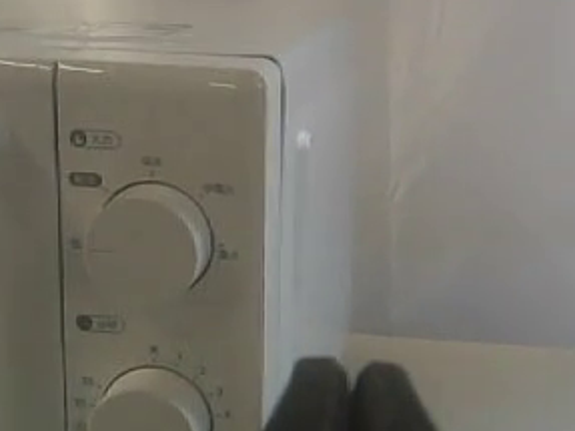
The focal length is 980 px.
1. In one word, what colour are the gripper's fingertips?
Black
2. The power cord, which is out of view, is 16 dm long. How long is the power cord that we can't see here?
16 dm
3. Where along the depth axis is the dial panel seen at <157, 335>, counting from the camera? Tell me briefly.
Somewhere near 0.38 m.
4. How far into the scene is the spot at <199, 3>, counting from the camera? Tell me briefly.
Roughly 0.77 m from the viewpoint.
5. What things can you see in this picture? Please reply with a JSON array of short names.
["white appliance with a control panel", "upper round knob", "lower round knob", "dark gripper fingertips", "pale wall", "pale flat surface"]
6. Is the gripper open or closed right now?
The gripper looks closed, or very nearly so.
